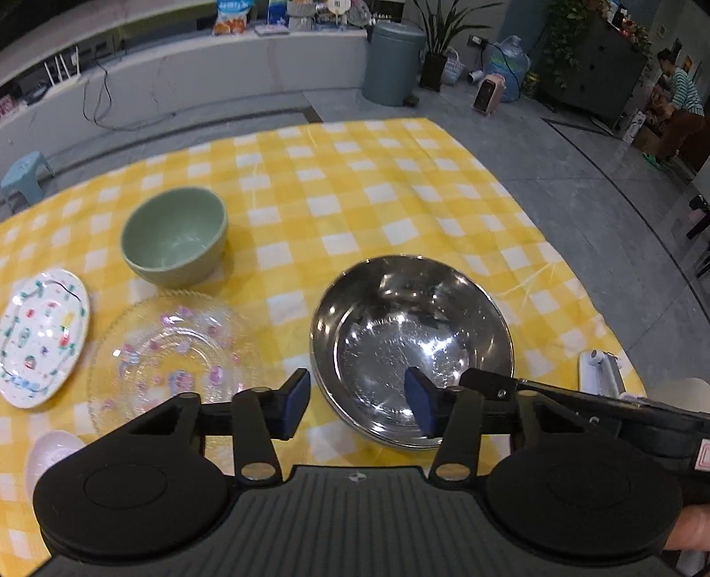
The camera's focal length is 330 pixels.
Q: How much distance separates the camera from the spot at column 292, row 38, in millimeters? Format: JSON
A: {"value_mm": 1109}
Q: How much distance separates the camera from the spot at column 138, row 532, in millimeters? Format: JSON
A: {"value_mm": 36}
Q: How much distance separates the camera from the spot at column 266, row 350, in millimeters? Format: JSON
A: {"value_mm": 241}
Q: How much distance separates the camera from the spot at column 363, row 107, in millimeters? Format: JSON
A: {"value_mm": 1317}
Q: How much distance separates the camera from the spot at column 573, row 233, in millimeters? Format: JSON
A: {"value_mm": 1045}
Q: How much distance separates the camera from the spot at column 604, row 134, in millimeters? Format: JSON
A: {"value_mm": 1967}
